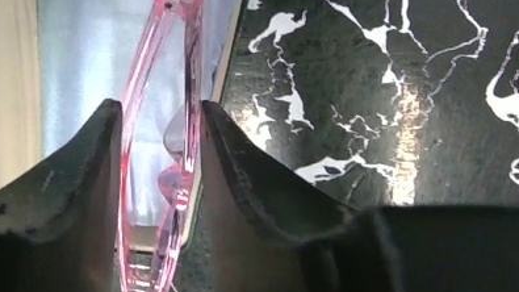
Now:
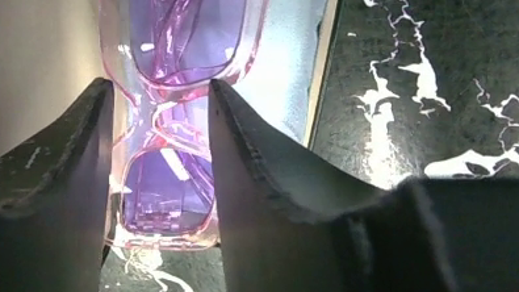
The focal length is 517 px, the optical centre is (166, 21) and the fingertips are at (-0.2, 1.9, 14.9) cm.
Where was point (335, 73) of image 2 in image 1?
[225, 104]
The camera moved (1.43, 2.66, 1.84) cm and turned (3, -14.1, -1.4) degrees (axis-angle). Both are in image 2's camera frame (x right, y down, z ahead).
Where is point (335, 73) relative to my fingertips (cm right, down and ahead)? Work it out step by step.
In image 1: (225, 104)
Lens distortion: small
Corrected for the turn = (225, 104) rotated by (-3, 14.1, 1.4) degrees = (359, 141)
Parallax in y = 141 − 73 = 68 px
Pixels from centre = 141 − 21 = 120 px
Depth = (focal length × move down − pixels from centre × move ahead) / parallax = (517 × 2.66 − 120 × 1.84) / 68 = (1375.22 − 220.8) / 68 = 1154.42 / 68 = 17.0 cm
Right of the camera = (x − centre x) × depth / focal length = (335 − 166) × 17.0 / 517 = 5.6 cm
Down from the camera = (y − centre y) × depth / focal length = (73 − 21) × 17.0 / 517 = 1.7 cm
Offset = (right, down, depth) − fingertips = (5.6, 1.7, 17.0) − (-0.2, 1.9, 14.9) = (5.8, -0.2, 2.1) cm
Between the fingers? no
